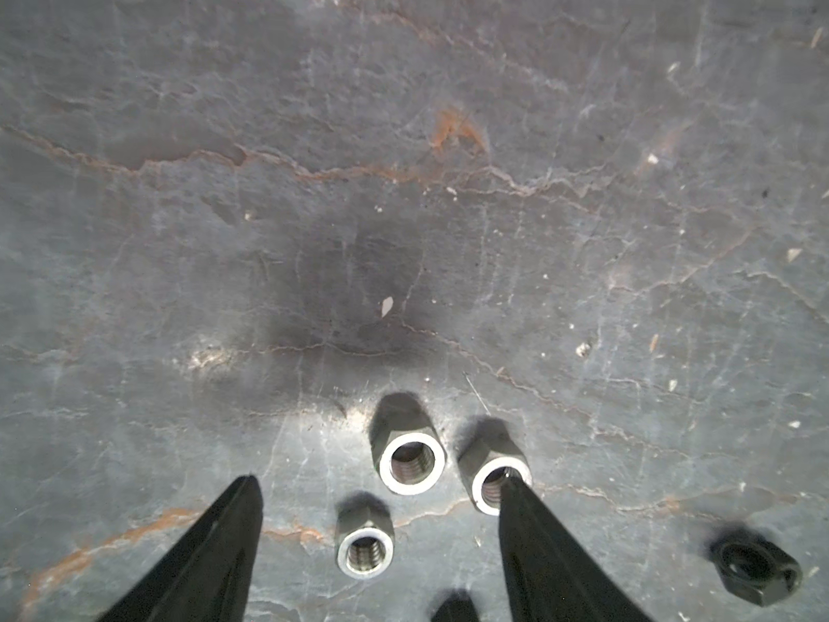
Hey, quick question: would the silver nut near (364, 536) be too wide for the gripper if the fingers open to 0.009 m? -> yes
Quick one: the hex nut near (409, 454) narrower than 0.01 m? -> no
the move from the silver nut near (364, 536) to the hex nut near (409, 454) in camera left/right, up/down, forward/back? -> right: 0.017 m, up: 0.030 m and back: 0.001 m
